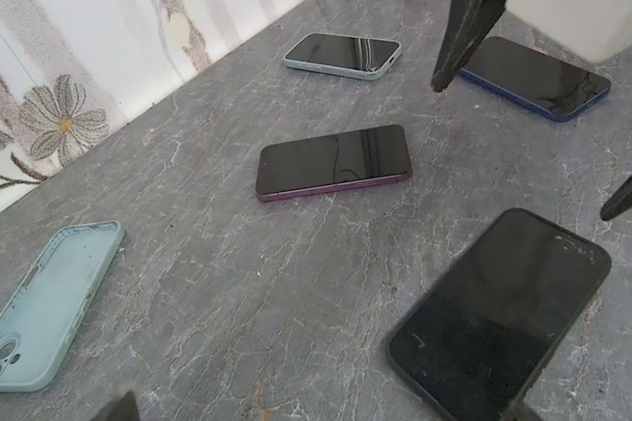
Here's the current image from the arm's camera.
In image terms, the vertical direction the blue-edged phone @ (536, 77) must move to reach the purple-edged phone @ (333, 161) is down.
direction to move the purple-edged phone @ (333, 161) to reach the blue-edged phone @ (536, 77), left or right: right
